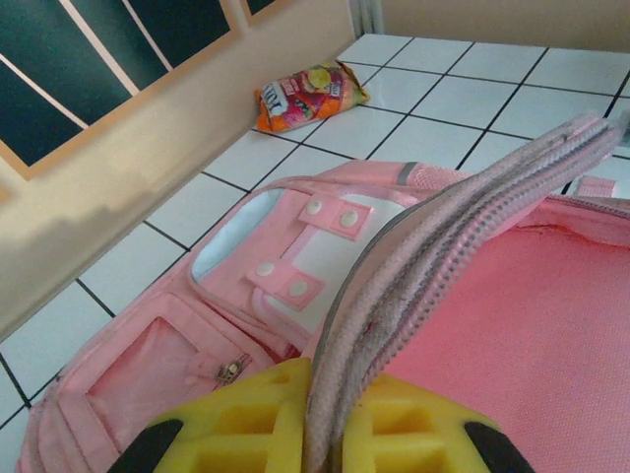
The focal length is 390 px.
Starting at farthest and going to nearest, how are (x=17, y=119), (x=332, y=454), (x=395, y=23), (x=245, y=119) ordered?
(x=395, y=23) → (x=245, y=119) → (x=17, y=119) → (x=332, y=454)

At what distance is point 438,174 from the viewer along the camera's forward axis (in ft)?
1.040

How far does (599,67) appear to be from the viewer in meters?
0.460

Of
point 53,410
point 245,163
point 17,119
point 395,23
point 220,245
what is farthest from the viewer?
point 395,23

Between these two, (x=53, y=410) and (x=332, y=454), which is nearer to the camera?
(x=332, y=454)

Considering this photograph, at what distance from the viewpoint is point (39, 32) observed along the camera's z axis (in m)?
0.379

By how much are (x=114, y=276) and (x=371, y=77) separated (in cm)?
44.2

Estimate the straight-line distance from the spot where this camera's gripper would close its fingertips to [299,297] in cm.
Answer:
15.1

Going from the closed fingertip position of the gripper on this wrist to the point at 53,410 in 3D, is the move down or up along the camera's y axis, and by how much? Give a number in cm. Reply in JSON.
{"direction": "down", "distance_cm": 7.7}

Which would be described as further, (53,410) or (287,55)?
(287,55)

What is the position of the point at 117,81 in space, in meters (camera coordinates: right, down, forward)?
(-0.226, -0.182, 0.445)

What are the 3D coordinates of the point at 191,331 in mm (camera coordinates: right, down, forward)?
(-82, 63, 262)

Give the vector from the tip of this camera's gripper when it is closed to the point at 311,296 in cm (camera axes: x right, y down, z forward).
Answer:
(-0.2, 0.1, 14.7)

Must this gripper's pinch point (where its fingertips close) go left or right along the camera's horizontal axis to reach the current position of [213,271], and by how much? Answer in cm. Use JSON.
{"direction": "left", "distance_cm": 7.6}

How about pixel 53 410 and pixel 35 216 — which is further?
pixel 35 216

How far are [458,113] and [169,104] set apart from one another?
0.362 m

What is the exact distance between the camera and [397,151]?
1.483ft

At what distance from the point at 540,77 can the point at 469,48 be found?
128 millimetres

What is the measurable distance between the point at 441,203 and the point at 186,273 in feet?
0.848

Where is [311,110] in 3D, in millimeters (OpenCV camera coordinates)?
(-2, -169, 516)

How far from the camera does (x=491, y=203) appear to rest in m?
0.077

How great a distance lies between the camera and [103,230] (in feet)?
1.588

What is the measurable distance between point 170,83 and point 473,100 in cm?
38.2

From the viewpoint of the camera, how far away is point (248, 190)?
47.1cm

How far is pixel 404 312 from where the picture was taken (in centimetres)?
7.0

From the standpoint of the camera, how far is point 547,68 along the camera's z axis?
48.5cm

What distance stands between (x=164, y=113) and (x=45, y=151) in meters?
0.145
